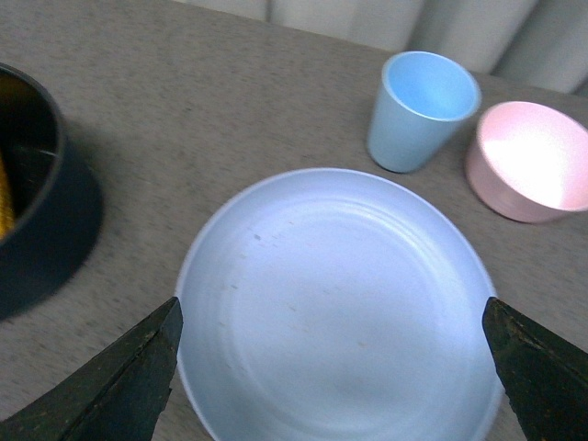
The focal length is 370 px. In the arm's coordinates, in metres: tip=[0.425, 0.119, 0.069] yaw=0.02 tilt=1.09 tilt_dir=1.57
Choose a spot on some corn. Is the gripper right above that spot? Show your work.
Corn: at (6, 211)
Spot straight below the gripper: (290, 392)
Offset right in the picture ~ -0.205 m
Offset up in the picture ~ 0.106 m
Picture right, in the arm's axes = (cos(yaw), sin(yaw)) = (cos(0.02), sin(0.02)) = (1.000, 0.020)
Picture up, in the arm's axes = (-sin(yaw), cos(yaw)) = (-0.020, 1.000)
Move = offset right * picture right + offset up * picture up = -0.205 * (1.000, 0.020) + 0.106 * (-0.020, 1.000) = (-0.207, 0.102) m
Goal = tip + move = (0.425, 0.119) + (-0.207, 0.102) = (0.218, 0.221) m
Length of the move = sqrt((-0.207)**2 + 0.102**2) = 0.231 m
Lined up (within 0.02 m)? 0.231 >= 0.02, so no
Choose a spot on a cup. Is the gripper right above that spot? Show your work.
Cup: at (429, 96)
Spot straight below the gripper: (290, 392)
Offset right in the picture ~ 0.114 m
Offset up in the picture ~ 0.235 m
Picture right, in the arm's axes = (cos(yaw), sin(yaw)) = (cos(0.02), sin(0.02)) = (1.000, 0.020)
Picture up, in the arm's axes = (-sin(yaw), cos(yaw)) = (-0.020, 1.000)
Move = offset right * picture right + offset up * picture up = 0.114 * (1.000, 0.020) + 0.235 * (-0.020, 1.000) = (0.109, 0.237) m
Goal = tip + move = (0.425, 0.119) + (0.109, 0.237) = (0.534, 0.356) m
Length of the move = sqrt(0.109**2 + 0.237**2) = 0.261 m
Lined up (within 0.02 m)? 0.261 >= 0.02, so no
